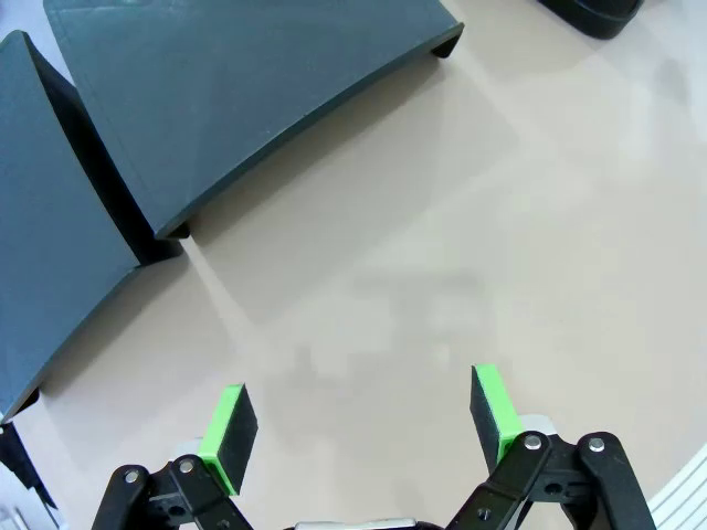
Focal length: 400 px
How far from the camera would you say the spot at pixel (71, 114) is?
A: 22.4 centimeters B: 48.3 centimeters
=> A
Find the distance between the spot at pixel (309, 489) and the camera.
A: 16.2 centimeters B: 10.9 centimeters C: 36.0 centimeters D: 24.2 centimeters
=> D
is the spot at pixel (42, 229) nearer to camera compared to the spot at pixel (159, 401)
A: Yes B: No
=> A
Say the depth of the spot at pixel (576, 167).
A: 13.1 centimeters B: 23.6 centimeters
=> B
what depth is the spot at pixel (417, 241) at
A: 24.8 centimeters B: 49.2 centimeters C: 12.5 centimeters
=> A
In three-dimensional space, how far apart are the spot at pixel (159, 401) and the spot at pixel (71, 114)?
A: 32.0 centimeters B: 65.3 centimeters C: 45.7 centimeters D: 22.4 centimeters
=> D
